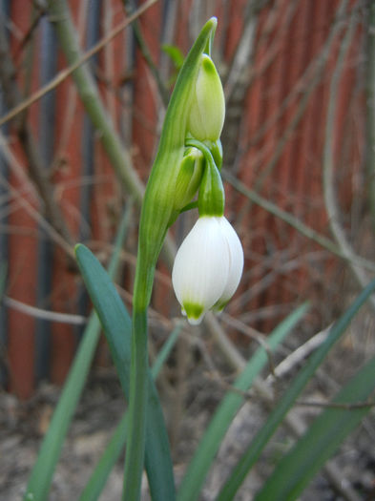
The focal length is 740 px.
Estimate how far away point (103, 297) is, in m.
0.147
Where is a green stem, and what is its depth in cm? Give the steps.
Pixel: (137, 407)
Edges: (132, 499), (141, 310)
Size in pixels = sqrt((141 - 132)**2 + (499 - 310)**2) = 189 px
Real size ~ 3.5 cm
Distance from the camera = focal length * real size / size in pixels = 740 * 3.5 / 189 = 13.7 cm
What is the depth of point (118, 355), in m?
0.147
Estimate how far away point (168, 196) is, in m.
0.129
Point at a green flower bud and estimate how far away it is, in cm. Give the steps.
Pixel: (207, 103)
Edges: (204, 140), (208, 55)
Size in pixels = sqrt((208 - 204)**2 + (140 - 55)**2) = 85 px
Real size ~ 1.5 cm
Distance from the camera = focal length * real size / size in pixels = 740 * 1.5 / 85 = 13.1 cm
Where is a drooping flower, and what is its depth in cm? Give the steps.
Pixel: (207, 267)
Edges: (193, 323), (220, 217)
Size in pixels = sqrt((220 - 193)**2 + (323 - 217)**2) = 109 px
Real size ~ 1.9 cm
Distance from the camera = focal length * real size / size in pixels = 740 * 1.9 / 109 = 12.9 cm
